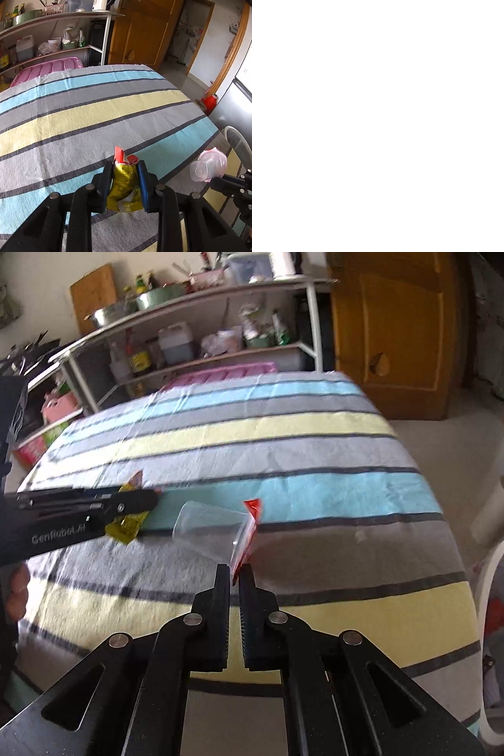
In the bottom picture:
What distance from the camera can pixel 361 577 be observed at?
127 millimetres

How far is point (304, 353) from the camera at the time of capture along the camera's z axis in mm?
1002

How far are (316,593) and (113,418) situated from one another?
0.416 meters

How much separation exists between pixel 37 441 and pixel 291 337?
148.8cm

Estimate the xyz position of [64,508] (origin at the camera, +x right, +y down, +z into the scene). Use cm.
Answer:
(-10.5, 0.2, 10.5)

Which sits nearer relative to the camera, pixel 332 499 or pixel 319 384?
pixel 332 499

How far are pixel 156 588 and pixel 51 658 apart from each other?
4.45 inches

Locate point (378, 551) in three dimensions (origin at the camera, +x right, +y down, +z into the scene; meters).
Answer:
(0.081, 0.029, 0.136)

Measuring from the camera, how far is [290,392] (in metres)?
0.298

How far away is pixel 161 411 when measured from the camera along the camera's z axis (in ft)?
1.066

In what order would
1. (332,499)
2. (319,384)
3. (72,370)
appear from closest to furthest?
(332,499)
(319,384)
(72,370)

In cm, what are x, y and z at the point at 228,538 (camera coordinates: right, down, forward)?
(-1.5, 2.2, 15.0)

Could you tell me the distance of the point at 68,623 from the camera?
12.3cm

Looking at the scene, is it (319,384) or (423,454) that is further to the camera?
(423,454)

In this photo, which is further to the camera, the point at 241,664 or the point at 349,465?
the point at 349,465

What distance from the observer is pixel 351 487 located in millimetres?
173

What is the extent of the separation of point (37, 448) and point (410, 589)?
1.614m

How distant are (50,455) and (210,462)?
0.367 metres

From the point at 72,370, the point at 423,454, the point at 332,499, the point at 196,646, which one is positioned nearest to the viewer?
the point at 196,646

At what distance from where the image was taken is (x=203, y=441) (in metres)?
0.244

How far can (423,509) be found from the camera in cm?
15.0

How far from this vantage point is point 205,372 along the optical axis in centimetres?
101.4

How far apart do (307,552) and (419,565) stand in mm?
78
